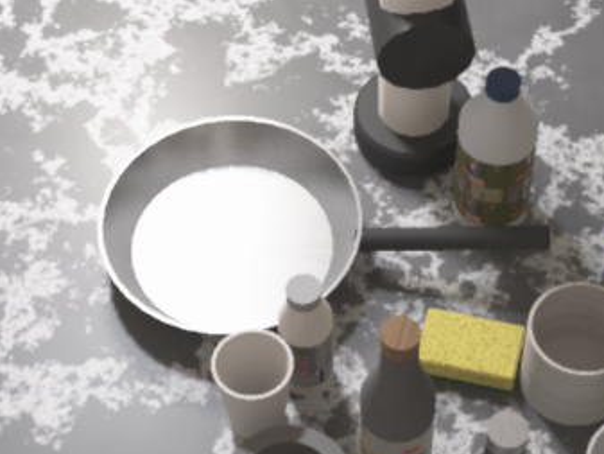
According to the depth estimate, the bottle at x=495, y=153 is 5.1 ft from the camera.
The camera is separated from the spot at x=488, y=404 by 5.1 ft.
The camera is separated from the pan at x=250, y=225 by 5.4 ft.
